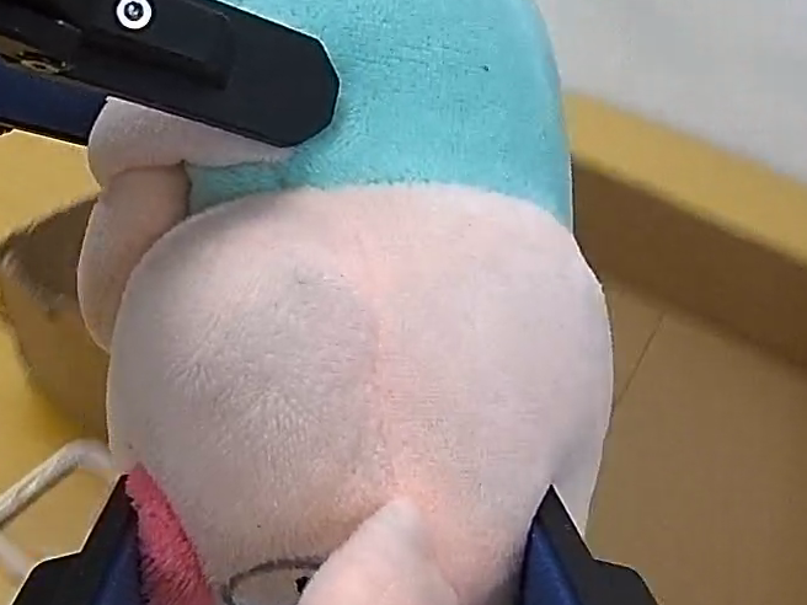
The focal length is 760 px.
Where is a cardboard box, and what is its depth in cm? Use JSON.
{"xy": [768, 491], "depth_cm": 36.5}
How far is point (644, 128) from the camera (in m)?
0.878
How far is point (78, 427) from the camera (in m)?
0.355
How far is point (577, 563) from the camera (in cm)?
9.1
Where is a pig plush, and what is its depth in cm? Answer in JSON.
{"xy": [357, 341], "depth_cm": 10.4}
